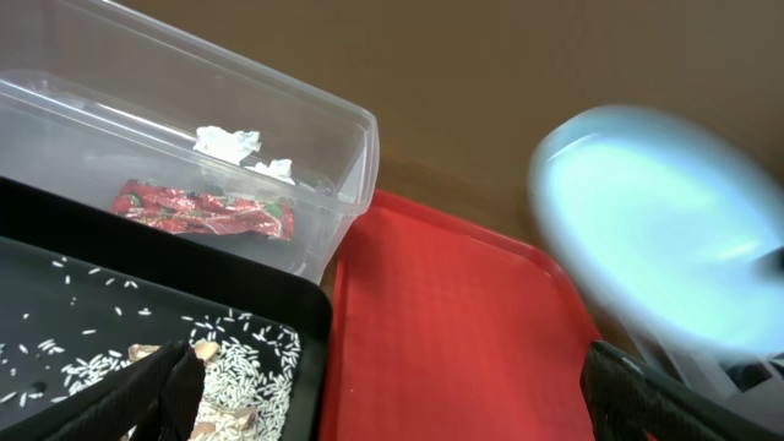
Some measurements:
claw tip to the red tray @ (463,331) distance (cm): 28.3
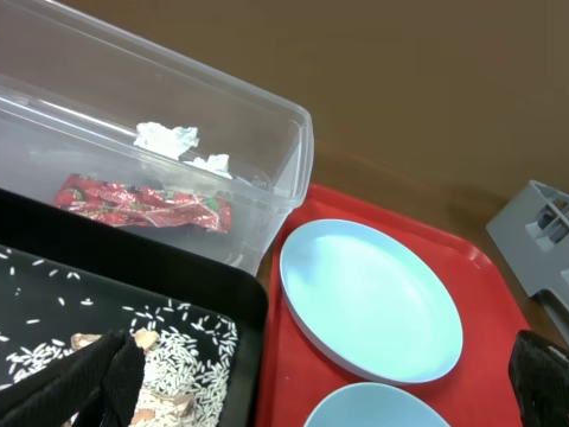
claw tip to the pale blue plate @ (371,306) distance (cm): 27.5
